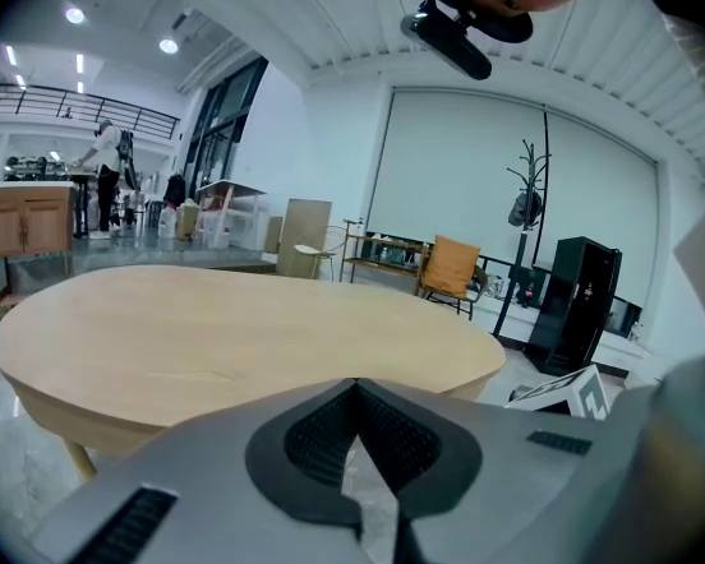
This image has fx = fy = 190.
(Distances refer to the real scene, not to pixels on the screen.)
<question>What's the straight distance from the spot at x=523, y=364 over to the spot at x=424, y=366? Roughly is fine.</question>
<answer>1.7 m</answer>
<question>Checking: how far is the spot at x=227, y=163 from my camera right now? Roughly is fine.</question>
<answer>3.2 m</answer>
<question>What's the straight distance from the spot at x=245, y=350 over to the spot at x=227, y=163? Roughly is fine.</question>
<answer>4.6 m</answer>
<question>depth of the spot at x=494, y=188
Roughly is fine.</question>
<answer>1.5 m</answer>
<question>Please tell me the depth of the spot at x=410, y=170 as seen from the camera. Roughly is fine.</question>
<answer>1.8 m</answer>
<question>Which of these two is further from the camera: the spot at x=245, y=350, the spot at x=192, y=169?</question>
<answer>the spot at x=192, y=169</answer>
